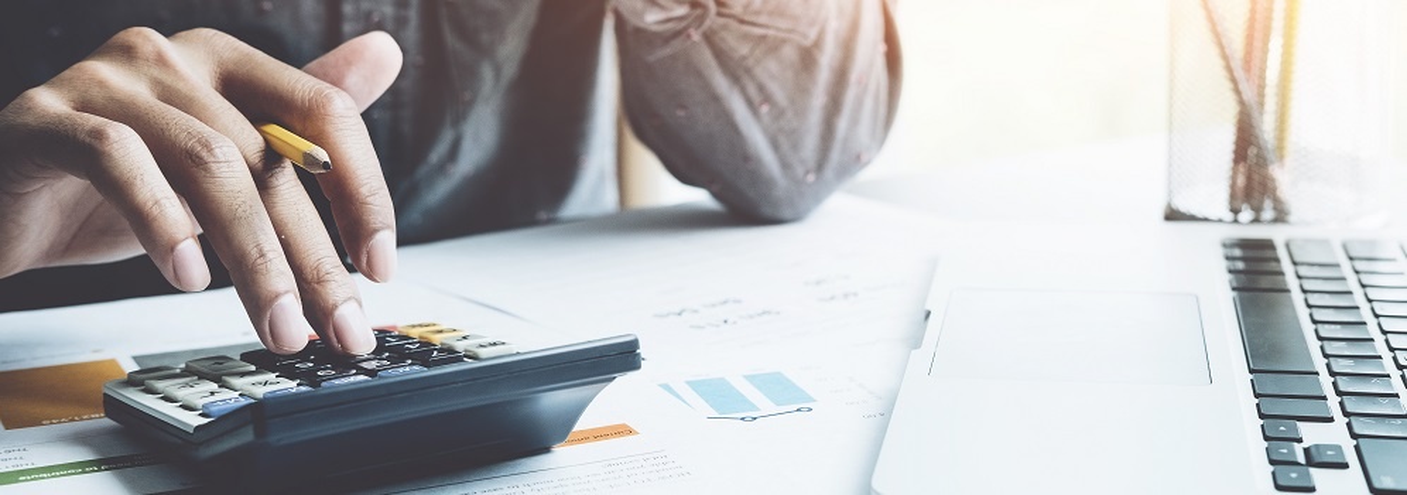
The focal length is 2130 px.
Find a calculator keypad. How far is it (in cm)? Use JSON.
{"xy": [295, 371], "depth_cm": 63.8}
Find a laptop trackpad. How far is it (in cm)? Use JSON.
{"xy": [1072, 338], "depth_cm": 71.4}
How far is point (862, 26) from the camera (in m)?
0.998
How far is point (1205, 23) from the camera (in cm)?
90.8
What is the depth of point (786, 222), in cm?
97.9
